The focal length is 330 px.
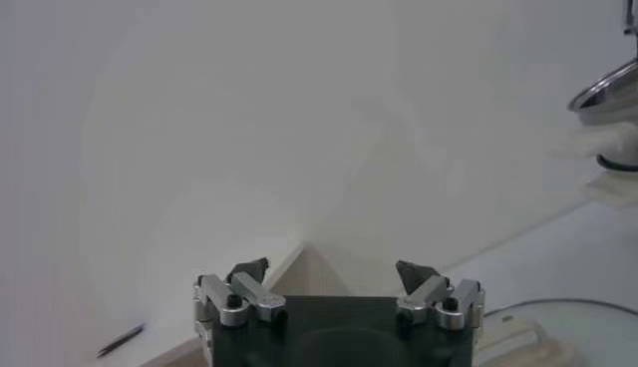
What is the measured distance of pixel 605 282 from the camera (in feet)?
1.353

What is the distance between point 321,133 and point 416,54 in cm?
23.4

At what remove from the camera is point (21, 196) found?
88.3 cm

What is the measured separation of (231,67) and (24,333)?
1.073 meters

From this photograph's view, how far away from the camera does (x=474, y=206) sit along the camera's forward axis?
651 mm

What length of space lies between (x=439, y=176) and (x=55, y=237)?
101.3cm

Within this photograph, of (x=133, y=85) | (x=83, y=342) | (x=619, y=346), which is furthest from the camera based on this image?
(x=83, y=342)

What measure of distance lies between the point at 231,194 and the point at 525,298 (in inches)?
23.41

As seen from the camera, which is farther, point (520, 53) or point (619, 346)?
point (520, 53)

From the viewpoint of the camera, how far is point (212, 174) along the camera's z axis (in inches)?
29.65

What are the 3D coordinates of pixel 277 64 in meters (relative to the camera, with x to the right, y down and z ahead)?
(-0.087, -0.243, 0.662)

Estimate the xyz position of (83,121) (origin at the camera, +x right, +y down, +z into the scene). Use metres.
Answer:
(-0.575, -0.154, 0.786)

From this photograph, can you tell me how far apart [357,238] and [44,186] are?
83.2 centimetres

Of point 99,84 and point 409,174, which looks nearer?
point 409,174

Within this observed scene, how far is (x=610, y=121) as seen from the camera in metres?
0.316

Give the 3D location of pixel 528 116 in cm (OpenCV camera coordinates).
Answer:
(38.1, -12.5, 59.5)

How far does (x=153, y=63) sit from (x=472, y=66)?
2.159 feet

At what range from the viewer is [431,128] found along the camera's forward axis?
0.633m

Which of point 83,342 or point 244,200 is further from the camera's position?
point 83,342

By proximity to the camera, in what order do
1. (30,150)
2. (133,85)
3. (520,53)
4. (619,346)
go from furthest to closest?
(30,150), (133,85), (520,53), (619,346)

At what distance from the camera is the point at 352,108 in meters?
0.654

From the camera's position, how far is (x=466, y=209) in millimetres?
655

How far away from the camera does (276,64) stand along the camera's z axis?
66.2 centimetres
